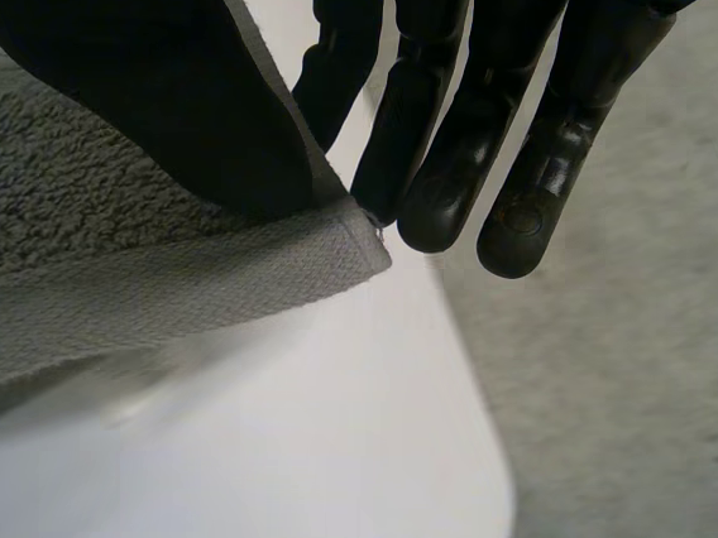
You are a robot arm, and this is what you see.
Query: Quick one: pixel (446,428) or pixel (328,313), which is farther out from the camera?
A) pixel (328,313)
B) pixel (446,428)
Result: B
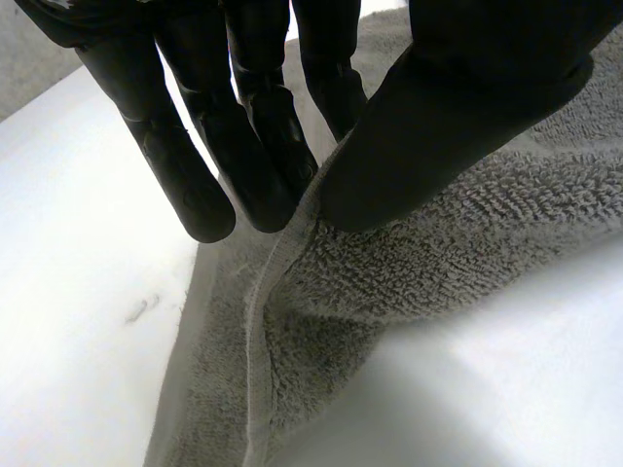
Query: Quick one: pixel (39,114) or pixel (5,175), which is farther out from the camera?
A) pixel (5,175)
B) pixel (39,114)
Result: B
